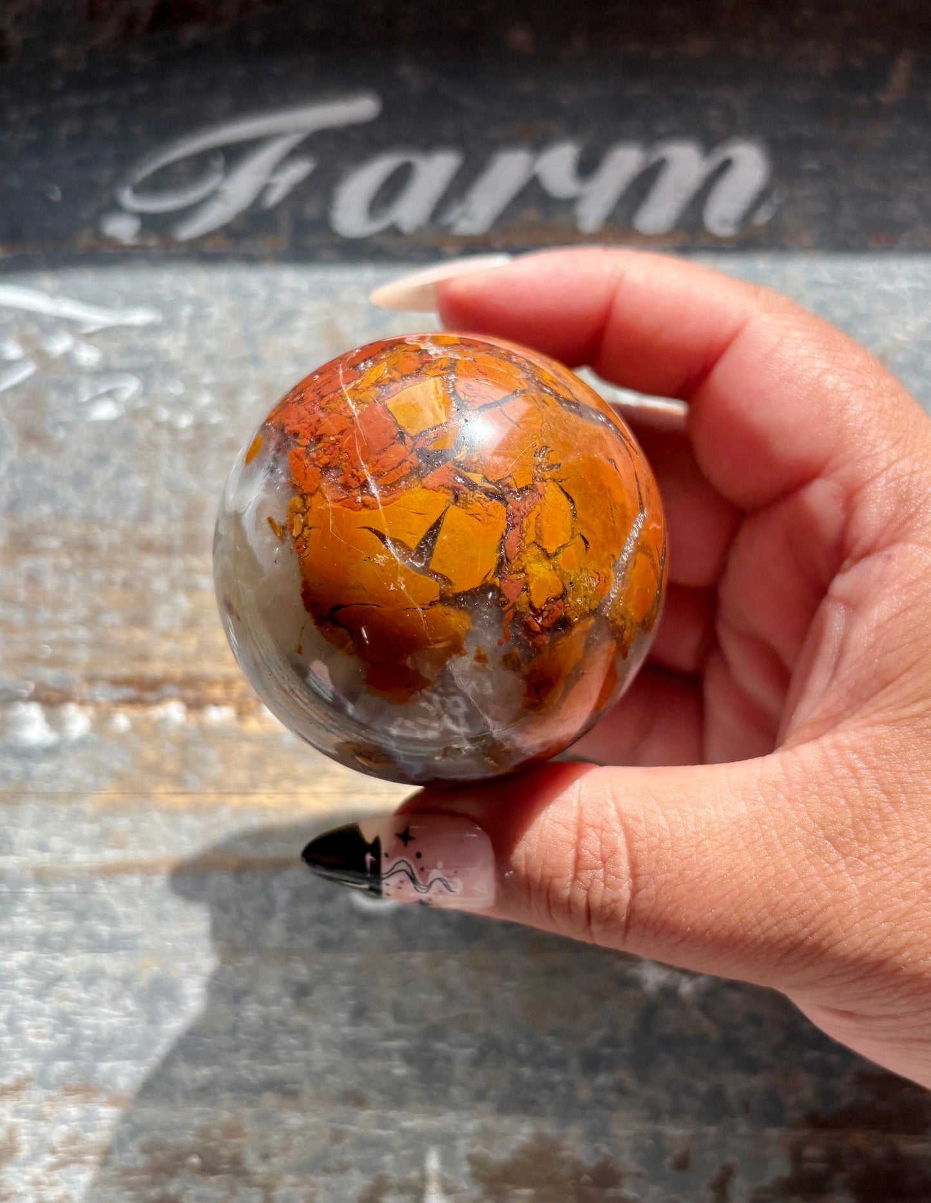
what is distance of the brecciated jasper sphere at (442, 558) to the camera
[a] 3.7 inches
[b] 6.7 inches
Answer: [b]
If you measured straight from the brecciated jasper sphere at (442, 558) to the point at (348, 852) with a ruler, what would you get?
[a] 0.7 inches
[b] 2.0 inches
[c] 3.3 inches
[d] 1.2 inches
Answer: [b]
Estimate the distance from the camera to the point at (348, 852).
[a] 2.1 inches
[b] 7.8 inches
[c] 4.1 inches
[d] 14.9 inches
Answer: [b]
Quick one: the point at (685, 816) or the point at (338, 954), which is farther out from the camera?
[a] the point at (338, 954)
[b] the point at (685, 816)
Answer: [a]
What's the range from the camera to the point at (870, 972)?
[a] 5.2 inches
[b] 7.4 inches
Answer: [b]
I want to know how far the point at (685, 816) is from the point at (338, 954).
[a] 5.1 inches
[b] 2.2 inches
[c] 7.9 inches
[d] 3.3 inches
Answer: [d]
